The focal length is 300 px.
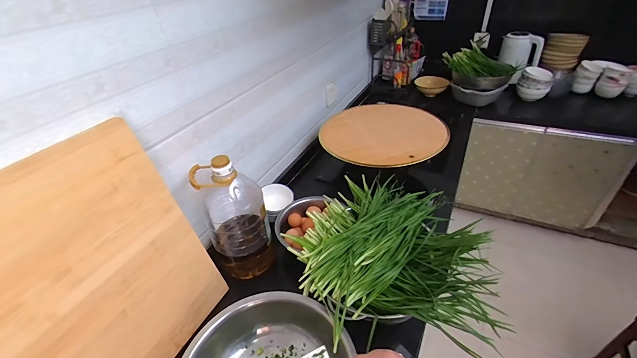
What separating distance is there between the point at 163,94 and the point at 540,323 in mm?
1748

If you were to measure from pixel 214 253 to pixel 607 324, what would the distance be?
171.0 centimetres

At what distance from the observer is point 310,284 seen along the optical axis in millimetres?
608

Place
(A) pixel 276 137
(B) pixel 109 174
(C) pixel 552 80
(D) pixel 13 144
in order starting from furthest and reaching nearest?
1. (C) pixel 552 80
2. (A) pixel 276 137
3. (B) pixel 109 174
4. (D) pixel 13 144

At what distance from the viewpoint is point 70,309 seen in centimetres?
51.0

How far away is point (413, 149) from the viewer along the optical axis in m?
1.007

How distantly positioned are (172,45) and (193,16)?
0.092 metres

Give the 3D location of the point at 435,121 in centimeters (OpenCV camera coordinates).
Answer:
(42.8, -20.9, 111.3)

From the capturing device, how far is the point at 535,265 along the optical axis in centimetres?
162.0

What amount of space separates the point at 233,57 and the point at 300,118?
1.461ft

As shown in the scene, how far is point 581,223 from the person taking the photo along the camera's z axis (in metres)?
1.729

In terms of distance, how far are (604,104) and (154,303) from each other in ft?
7.070

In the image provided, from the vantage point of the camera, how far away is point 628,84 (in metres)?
1.475

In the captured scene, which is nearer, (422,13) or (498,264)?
(498,264)

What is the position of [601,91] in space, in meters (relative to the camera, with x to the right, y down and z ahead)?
(1.387, -0.427, 1.496)

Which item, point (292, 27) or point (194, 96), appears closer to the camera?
point (194, 96)

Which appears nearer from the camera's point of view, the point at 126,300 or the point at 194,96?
the point at 126,300

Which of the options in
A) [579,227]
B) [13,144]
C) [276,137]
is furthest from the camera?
[579,227]

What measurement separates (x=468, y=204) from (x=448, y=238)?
4.695 feet

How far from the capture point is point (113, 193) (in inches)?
22.17

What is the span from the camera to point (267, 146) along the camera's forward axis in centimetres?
103.8

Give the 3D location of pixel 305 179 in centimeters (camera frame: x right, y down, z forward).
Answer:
(-5.1, 0.1, 123.5)

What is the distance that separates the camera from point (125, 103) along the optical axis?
58.3 cm
